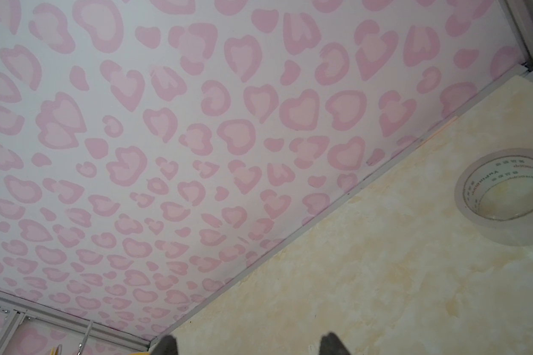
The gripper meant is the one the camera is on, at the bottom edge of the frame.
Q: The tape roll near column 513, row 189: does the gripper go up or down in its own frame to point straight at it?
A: down
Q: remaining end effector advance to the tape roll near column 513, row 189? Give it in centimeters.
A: about 25.5 cm
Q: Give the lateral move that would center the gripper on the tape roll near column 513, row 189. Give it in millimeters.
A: right 341 mm
